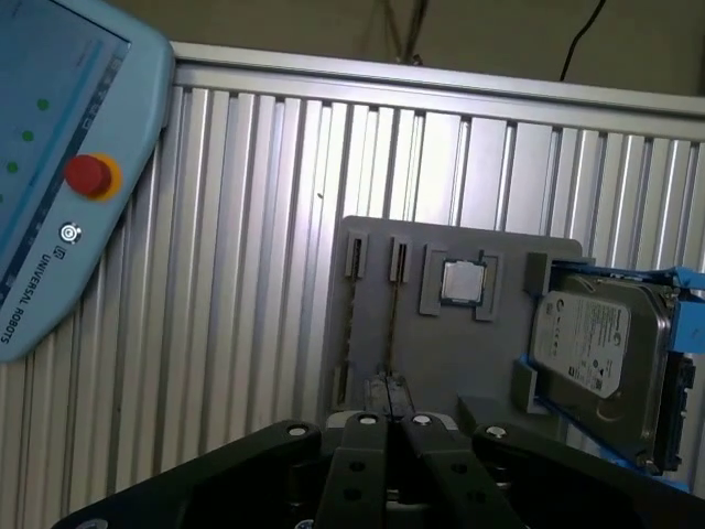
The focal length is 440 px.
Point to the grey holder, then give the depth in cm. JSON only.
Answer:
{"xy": [441, 359], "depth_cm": 37.2}

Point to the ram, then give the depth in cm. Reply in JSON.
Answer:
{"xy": [391, 321], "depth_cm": 36.7}

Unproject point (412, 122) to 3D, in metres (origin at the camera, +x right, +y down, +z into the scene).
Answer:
(0.050, -0.124, 0.368)

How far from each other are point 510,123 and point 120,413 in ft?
1.404

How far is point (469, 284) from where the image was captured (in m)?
0.357

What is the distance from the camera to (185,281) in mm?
376

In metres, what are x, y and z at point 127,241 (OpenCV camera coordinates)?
(-0.198, -0.024, 0.378)

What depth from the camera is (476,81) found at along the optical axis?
1.193 ft

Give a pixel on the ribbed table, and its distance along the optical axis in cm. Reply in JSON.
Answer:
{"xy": [241, 276], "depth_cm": 37.6}

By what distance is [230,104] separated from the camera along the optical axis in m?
0.372

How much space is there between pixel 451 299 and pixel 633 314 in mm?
139

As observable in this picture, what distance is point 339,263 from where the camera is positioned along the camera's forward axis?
0.368m

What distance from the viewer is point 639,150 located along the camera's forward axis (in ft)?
1.210

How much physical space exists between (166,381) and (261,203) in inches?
7.04

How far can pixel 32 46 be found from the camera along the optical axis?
1.096ft

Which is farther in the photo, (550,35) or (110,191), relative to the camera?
(550,35)

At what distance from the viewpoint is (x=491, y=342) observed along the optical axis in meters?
0.371

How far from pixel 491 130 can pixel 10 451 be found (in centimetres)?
50.9

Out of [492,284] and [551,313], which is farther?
[492,284]
